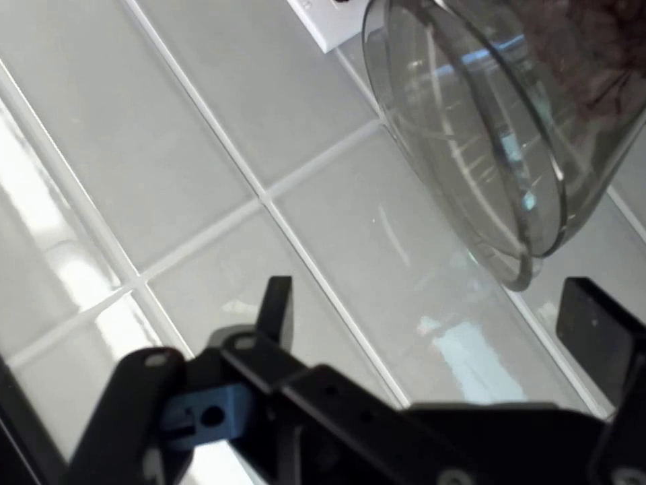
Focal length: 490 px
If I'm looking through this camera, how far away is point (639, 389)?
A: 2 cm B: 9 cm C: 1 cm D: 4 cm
B

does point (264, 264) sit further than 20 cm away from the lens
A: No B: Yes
B

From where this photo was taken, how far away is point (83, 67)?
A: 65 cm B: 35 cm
B

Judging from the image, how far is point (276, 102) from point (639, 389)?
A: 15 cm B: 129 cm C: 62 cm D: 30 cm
D

